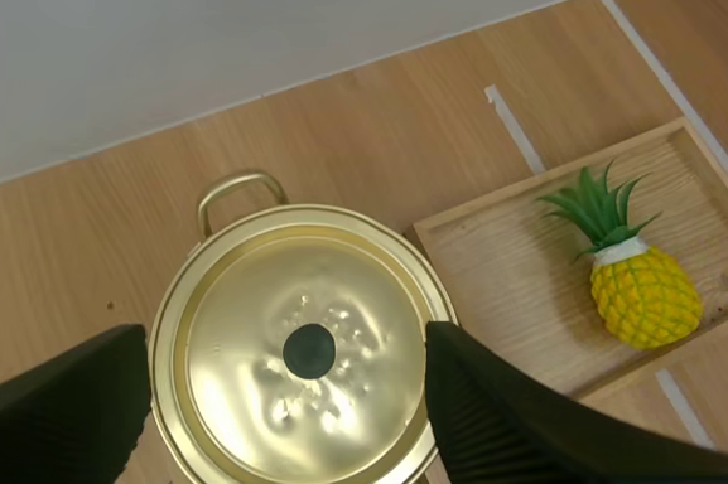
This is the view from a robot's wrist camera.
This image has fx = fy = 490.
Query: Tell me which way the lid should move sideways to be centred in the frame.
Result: Right.
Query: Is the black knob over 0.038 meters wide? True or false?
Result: False.
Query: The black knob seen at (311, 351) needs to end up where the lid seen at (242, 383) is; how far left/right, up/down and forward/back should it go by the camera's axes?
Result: Left by 0.037 meters, down by 0.019 meters, forward by 0.006 meters.
